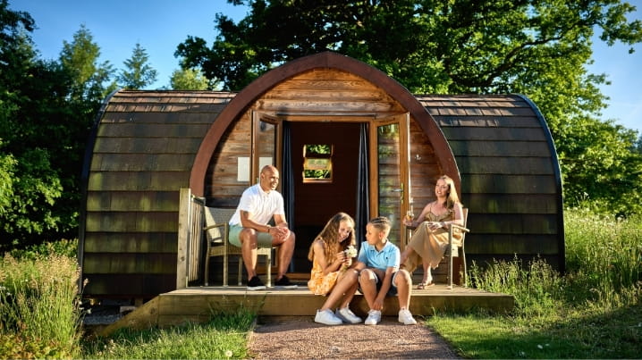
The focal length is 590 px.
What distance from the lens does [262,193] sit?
20.2 feet

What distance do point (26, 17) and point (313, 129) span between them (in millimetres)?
12387

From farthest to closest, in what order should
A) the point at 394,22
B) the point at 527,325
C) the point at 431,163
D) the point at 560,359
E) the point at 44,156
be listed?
the point at 394,22 > the point at 44,156 > the point at 431,163 > the point at 527,325 > the point at 560,359

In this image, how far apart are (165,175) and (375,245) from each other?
3.66m

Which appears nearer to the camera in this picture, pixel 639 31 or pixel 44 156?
pixel 44 156

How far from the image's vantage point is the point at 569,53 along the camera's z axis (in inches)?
741

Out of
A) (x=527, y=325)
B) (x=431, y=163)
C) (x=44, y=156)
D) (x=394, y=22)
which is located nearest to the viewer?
(x=527, y=325)

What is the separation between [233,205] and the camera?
7.67 meters

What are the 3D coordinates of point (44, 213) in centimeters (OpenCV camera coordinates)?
(-659, 81, 1404)

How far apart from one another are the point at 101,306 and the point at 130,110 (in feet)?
10.3

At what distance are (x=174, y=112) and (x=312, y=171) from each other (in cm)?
1281

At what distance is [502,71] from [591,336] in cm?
1614

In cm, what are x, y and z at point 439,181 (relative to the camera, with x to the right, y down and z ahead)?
(132, 2, 657)

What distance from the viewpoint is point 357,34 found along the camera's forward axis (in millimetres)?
17344

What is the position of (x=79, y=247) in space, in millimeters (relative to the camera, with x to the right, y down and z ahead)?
(-3109, 874, 7582)

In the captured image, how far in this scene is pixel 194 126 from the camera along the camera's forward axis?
820 centimetres

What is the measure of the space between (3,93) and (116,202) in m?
6.72

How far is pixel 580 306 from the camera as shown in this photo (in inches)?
229

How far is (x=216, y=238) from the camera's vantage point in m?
6.99

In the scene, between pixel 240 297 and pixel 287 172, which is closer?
pixel 240 297

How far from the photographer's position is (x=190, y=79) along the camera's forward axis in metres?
34.3

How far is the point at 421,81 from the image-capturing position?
615 inches

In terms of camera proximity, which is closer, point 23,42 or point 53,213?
point 53,213
